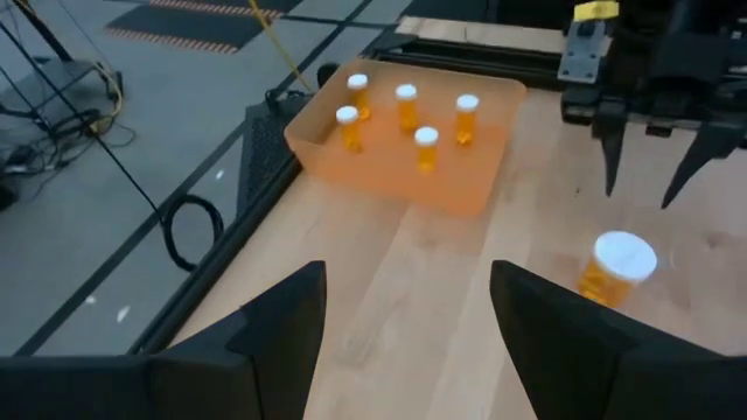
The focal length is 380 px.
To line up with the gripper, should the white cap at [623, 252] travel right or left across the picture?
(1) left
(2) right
(1) left
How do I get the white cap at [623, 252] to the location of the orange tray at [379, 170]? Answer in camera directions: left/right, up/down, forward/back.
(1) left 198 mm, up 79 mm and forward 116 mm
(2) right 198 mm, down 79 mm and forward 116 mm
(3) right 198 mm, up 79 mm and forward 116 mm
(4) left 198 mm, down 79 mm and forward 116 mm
(1) left 198 mm, up 79 mm and forward 116 mm
